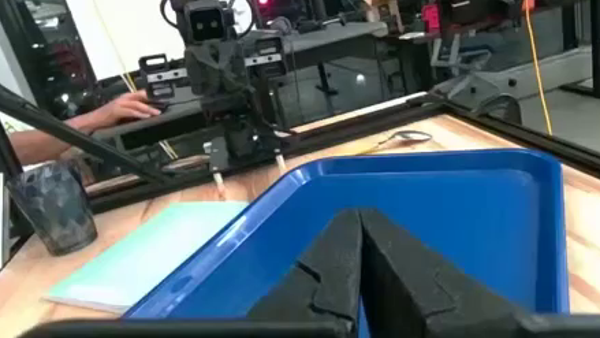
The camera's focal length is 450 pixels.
What's the depth to the dark cup at (48, 195)? No need to be exact.
57 centimetres
How much length does the dark cup at (48, 195) have? No need to be exact.
12 centimetres
